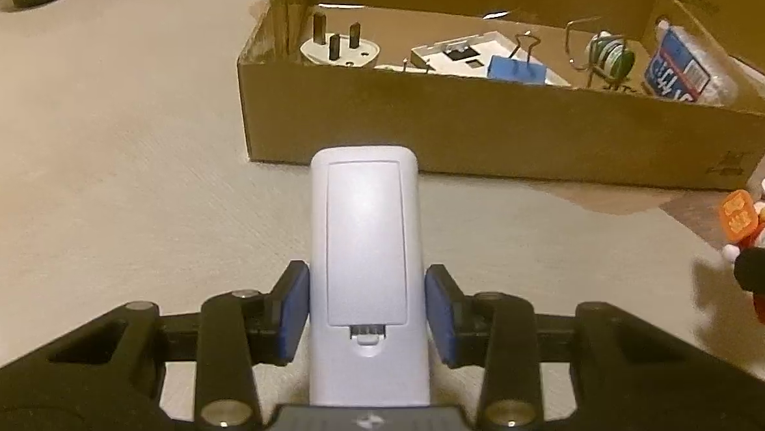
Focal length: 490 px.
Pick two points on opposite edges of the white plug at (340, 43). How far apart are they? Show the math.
True size ~ 4.8 cm
Endpoints: (312, 36), (378, 54)
Size in the image = sqrt((378 - 312)**2 + (54 - 36)**2) = 68 px
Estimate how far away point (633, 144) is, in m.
0.246
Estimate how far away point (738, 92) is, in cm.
27.0
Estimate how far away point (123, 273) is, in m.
0.207
